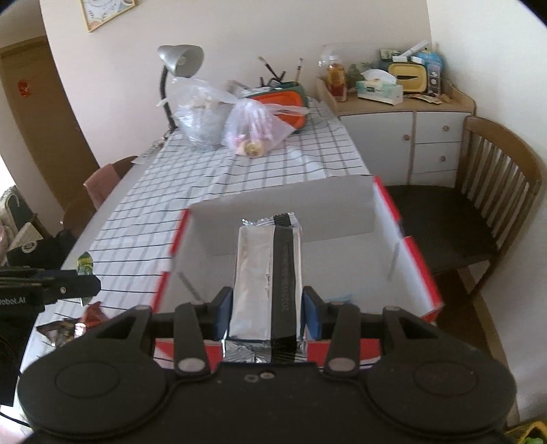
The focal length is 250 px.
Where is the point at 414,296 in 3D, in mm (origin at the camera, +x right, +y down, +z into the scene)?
(147, 64, 222)

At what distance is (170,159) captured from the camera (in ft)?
2.705

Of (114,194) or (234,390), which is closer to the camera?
(234,390)

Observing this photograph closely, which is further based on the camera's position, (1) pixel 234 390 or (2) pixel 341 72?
(2) pixel 341 72

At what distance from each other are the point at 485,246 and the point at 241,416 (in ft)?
3.104

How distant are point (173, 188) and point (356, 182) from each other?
49.9 cm

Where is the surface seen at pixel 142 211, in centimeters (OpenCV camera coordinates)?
(-32.7, -5.6, 60.3)

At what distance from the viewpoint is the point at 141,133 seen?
3.658 ft

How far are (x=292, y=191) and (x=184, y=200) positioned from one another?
0.336 metres

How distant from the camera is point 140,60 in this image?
0.862 meters

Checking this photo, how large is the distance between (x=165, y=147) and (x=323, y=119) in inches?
23.60

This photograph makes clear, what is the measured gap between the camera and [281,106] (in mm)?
614

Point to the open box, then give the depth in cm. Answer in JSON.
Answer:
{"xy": [416, 259], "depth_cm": 21.8}

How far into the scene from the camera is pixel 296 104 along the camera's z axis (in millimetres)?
650

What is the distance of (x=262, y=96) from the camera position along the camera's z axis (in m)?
0.642

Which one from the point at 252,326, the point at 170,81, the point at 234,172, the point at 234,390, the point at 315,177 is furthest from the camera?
the point at 170,81

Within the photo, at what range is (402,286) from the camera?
0.259 metres

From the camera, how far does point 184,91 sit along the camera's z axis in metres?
0.733
